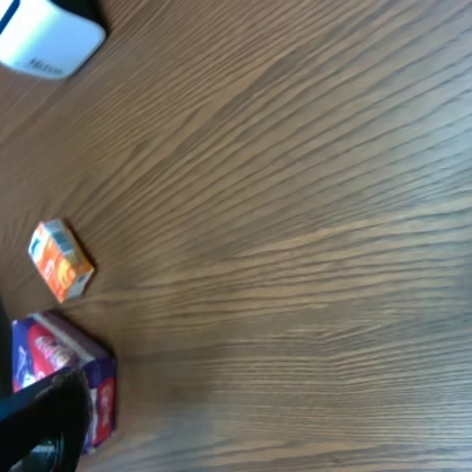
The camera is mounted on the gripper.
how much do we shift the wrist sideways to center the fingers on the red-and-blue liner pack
left 25.7 centimetres
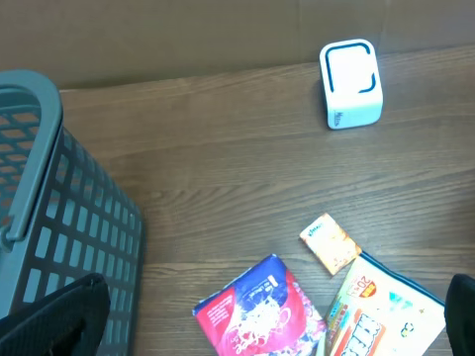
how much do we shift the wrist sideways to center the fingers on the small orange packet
right 7.6 centimetres
